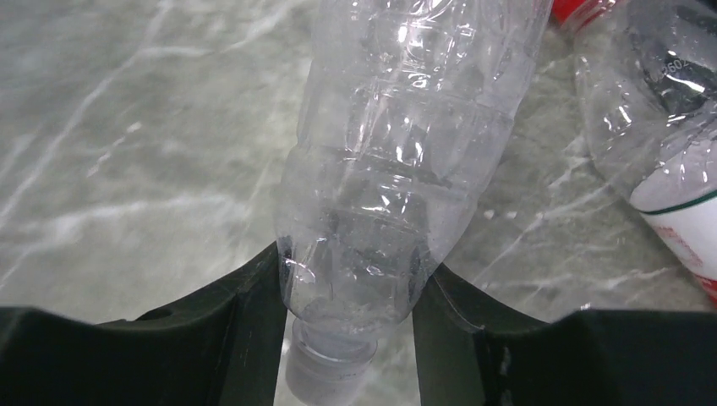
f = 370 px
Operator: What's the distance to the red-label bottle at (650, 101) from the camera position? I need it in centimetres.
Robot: 14.7
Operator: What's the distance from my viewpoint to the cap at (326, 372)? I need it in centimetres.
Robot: 13.0
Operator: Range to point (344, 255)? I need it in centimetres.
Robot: 12.0
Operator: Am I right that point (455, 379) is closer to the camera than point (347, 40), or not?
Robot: Yes
